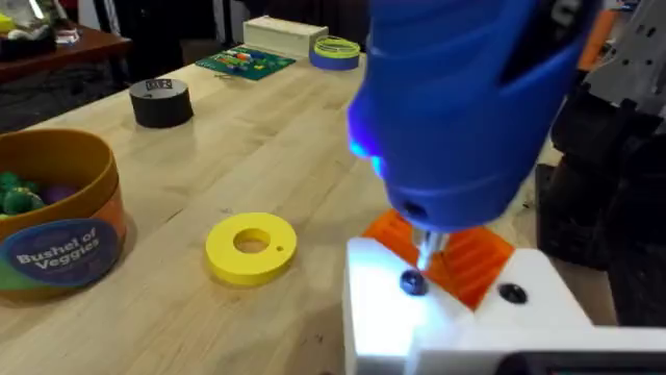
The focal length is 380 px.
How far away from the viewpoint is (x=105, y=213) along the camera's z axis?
12.41 inches

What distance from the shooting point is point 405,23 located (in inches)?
3.49

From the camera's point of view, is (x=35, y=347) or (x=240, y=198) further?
(x=240, y=198)

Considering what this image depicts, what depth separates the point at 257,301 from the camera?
33.6 centimetres

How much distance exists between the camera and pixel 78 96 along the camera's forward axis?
105.26 inches

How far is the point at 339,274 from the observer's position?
36.8cm

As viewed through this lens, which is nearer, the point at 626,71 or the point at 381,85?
the point at 381,85

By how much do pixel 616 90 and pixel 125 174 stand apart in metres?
0.53

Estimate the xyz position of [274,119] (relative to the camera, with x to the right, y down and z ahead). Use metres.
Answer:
(-0.094, -0.121, 0.635)

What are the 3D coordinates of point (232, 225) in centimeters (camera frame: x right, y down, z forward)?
(-10.0, 3.5, 39.1)

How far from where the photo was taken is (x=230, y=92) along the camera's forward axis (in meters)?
0.71

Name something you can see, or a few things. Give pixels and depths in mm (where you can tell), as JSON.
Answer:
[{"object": "white holder", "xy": [457, 323]}, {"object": "dark screw", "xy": [413, 281]}, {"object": "table", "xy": [260, 146], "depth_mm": 557}, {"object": "bucket", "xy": [62, 225], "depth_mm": 282}, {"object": "black tape roll", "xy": [161, 102], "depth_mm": 561}, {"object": "screwdriver", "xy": [469, 104], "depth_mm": 90}]

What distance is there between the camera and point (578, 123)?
0.36m

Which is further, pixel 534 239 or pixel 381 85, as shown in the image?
pixel 534 239

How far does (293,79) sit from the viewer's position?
0.79 meters

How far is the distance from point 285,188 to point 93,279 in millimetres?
225

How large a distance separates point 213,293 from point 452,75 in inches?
12.10

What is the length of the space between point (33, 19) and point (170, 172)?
1163mm
